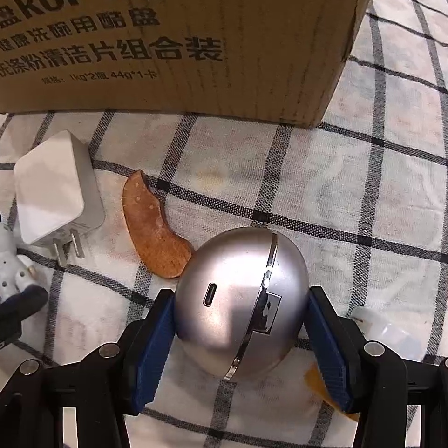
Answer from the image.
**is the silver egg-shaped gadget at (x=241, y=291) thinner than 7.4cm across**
Yes

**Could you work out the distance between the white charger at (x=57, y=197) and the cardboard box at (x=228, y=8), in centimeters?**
11.4cm

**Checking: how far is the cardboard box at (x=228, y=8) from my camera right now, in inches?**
2.8in

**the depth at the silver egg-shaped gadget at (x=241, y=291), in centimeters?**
9.8cm

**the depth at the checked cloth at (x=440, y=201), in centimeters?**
13.6cm

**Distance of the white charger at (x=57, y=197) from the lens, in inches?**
4.8in

